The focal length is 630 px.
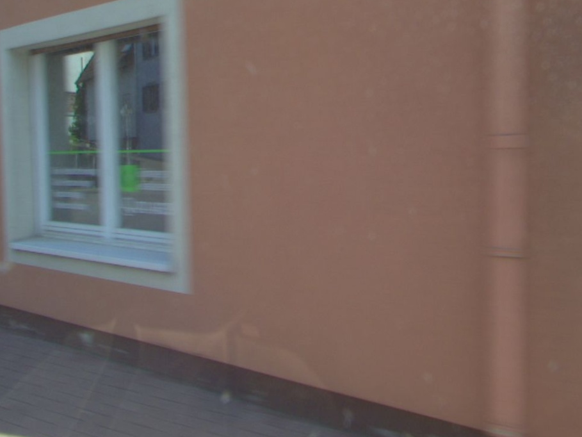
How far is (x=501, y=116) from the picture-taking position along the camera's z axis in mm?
2465

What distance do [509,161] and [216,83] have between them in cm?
166

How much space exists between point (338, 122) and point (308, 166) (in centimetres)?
28

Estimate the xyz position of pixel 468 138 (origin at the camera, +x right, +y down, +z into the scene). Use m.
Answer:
(0.73, -0.32, 2.55)

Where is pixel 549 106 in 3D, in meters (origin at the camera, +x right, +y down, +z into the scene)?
(1.25, -0.52, 2.96)

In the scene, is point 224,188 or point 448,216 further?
point 224,188

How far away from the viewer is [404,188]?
2.77 meters

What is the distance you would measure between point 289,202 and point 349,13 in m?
0.95

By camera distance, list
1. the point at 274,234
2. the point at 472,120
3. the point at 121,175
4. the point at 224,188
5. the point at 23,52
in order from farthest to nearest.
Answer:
the point at 23,52 → the point at 121,175 → the point at 224,188 → the point at 274,234 → the point at 472,120

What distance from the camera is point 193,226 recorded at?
3.65 meters

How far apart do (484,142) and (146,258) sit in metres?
2.27

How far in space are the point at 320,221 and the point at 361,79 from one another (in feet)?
2.27

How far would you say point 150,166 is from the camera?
385 cm

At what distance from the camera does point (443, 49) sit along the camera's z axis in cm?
258

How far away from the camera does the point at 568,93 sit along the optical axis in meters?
3.04

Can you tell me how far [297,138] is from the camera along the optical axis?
314cm

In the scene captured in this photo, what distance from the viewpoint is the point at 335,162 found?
9.85 feet

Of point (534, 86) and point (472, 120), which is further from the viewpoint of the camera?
point (534, 86)

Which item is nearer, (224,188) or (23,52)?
(224,188)

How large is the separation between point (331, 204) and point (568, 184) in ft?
3.95

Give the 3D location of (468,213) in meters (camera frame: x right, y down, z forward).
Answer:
(0.74, -0.02, 2.57)

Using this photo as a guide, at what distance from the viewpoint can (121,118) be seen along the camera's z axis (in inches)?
158

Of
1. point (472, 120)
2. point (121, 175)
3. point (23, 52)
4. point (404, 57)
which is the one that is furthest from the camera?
point (23, 52)
